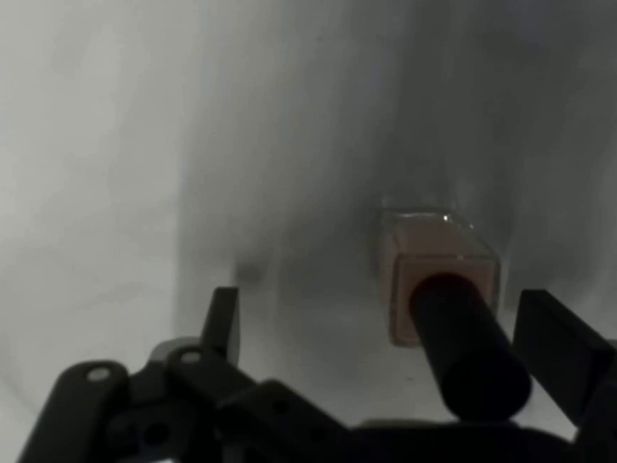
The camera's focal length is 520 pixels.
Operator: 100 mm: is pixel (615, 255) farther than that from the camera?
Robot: Yes.
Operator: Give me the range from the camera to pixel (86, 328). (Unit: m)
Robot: Approx. 0.19 m.
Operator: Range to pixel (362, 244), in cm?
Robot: Approx. 18 cm.
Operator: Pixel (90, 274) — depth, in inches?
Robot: Approx. 7 in.
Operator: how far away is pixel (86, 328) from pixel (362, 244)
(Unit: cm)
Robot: Approx. 11 cm.
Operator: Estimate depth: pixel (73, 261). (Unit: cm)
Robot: Approx. 18 cm.
